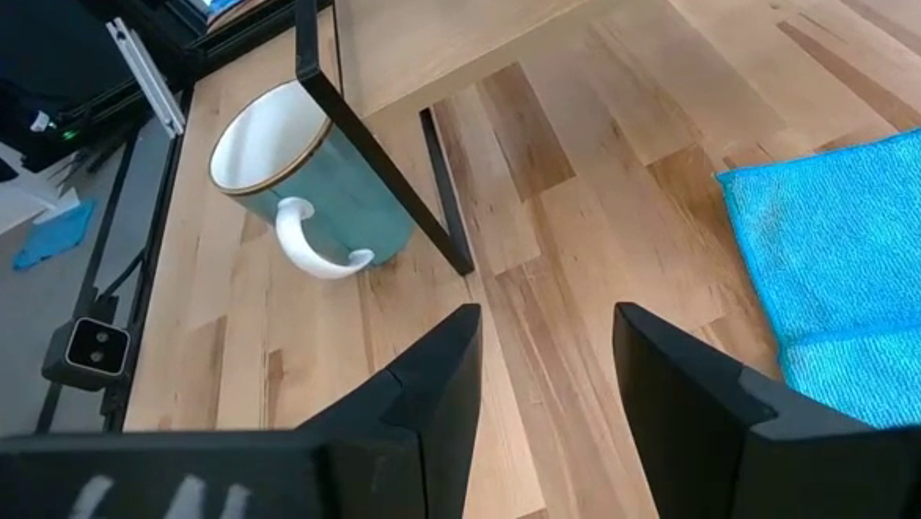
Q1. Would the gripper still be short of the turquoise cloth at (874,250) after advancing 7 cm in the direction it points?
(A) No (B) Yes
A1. (B) Yes

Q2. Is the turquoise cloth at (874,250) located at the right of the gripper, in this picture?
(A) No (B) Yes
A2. (B) Yes

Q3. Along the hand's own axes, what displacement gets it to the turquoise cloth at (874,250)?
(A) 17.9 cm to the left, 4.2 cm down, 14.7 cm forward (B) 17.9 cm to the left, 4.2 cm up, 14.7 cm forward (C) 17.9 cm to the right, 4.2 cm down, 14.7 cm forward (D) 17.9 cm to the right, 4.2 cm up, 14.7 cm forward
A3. (C) 17.9 cm to the right, 4.2 cm down, 14.7 cm forward

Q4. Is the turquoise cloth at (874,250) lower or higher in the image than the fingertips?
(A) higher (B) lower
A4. (A) higher

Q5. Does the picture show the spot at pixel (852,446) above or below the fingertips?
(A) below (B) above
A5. (A) below

